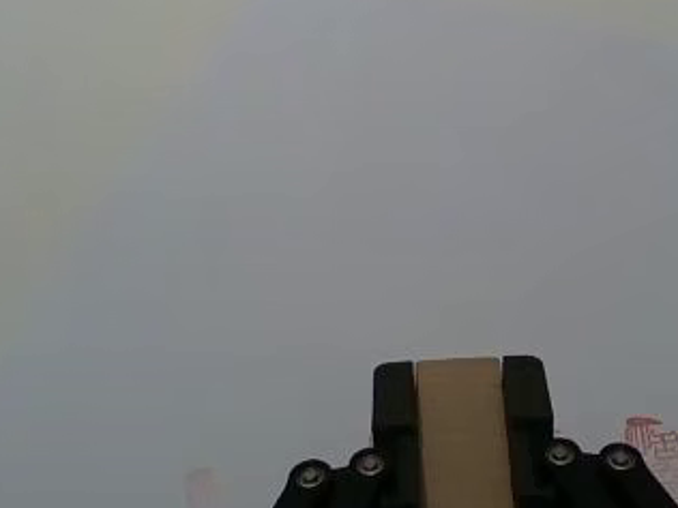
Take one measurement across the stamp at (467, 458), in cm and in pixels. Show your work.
Actual size: about 1.5 cm
Edges: (421, 461), (509, 457)
Apparent size = sqrt((509 - 421)^2 + (461 - 457)^2) = 88 px
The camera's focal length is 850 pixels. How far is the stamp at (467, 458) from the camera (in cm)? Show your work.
Depth = focal length * actual size / apparent size = 850 * 1.5 / 88 = 14.5 cm
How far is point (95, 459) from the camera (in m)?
0.18
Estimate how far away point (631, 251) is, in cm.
20.2
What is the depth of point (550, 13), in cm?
24.9
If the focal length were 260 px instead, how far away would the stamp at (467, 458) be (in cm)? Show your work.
Depth = focal length * actual size / apparent size = 260 * 1.5 / 88 = 4.4 cm
